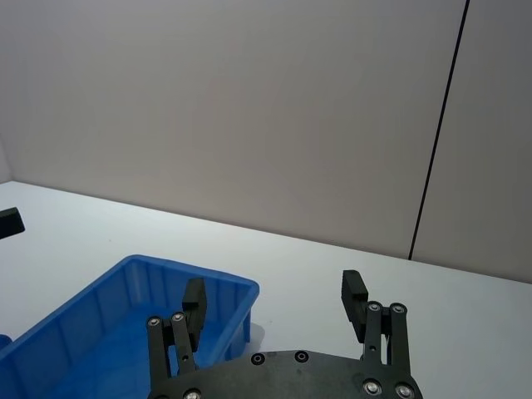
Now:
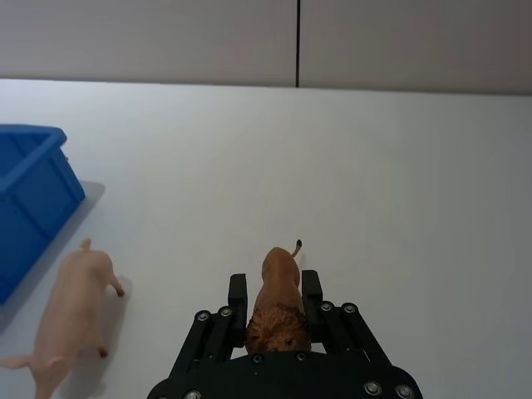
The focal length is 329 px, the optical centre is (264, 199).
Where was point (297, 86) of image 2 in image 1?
[409, 258]
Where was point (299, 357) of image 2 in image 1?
on the gripper
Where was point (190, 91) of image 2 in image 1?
[317, 248]
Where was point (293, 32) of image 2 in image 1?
[413, 219]
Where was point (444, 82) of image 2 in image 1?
out of view
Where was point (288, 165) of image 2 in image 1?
[424, 339]
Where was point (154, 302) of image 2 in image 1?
out of view
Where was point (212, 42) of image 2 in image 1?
[342, 215]
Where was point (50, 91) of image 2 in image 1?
[200, 229]
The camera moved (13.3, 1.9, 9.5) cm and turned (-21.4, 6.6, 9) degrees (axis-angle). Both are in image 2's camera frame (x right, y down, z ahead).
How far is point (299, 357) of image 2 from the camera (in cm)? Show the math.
Match in image 1: it moves with the camera, so can't triangulate
Depth ~ 11.2 cm
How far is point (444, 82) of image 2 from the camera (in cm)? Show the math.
Match in image 1: out of view, so can't triangulate
Depth ~ 44.2 cm
